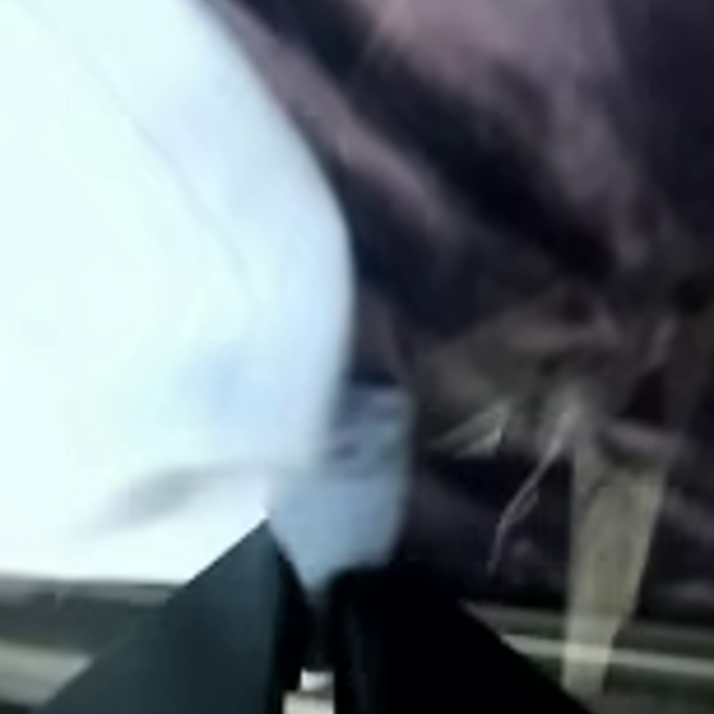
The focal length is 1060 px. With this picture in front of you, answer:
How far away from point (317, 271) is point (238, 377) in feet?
0.103

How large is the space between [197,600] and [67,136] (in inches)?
2.67

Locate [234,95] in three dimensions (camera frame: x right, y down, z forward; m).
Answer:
(-0.015, -0.031, 0.126)

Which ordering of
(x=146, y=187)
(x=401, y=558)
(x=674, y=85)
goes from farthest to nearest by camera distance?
(x=401, y=558) → (x=146, y=187) → (x=674, y=85)

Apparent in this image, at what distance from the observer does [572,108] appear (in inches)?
4.51

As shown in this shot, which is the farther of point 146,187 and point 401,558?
point 401,558

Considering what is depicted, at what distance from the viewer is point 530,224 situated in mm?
128

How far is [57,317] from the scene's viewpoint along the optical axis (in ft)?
0.563

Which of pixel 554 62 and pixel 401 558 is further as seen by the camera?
pixel 401 558

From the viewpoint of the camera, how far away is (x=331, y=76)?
4.74 inches

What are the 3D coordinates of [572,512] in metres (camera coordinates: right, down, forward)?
(0.034, 0.025, 0.169)

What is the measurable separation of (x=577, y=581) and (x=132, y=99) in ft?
0.361

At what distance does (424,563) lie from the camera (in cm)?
19.8

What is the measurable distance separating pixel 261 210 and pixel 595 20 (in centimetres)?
5.0

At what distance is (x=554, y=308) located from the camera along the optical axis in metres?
0.138

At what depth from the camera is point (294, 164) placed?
0.131 meters

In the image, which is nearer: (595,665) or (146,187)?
(146,187)

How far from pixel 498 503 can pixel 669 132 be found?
78 millimetres

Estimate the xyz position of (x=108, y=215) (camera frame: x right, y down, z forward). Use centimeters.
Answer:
(-3.5, -2.0, 14.8)

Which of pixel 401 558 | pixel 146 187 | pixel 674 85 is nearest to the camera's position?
pixel 674 85

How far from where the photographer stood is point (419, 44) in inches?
4.48

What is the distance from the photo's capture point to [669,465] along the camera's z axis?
0.504 feet
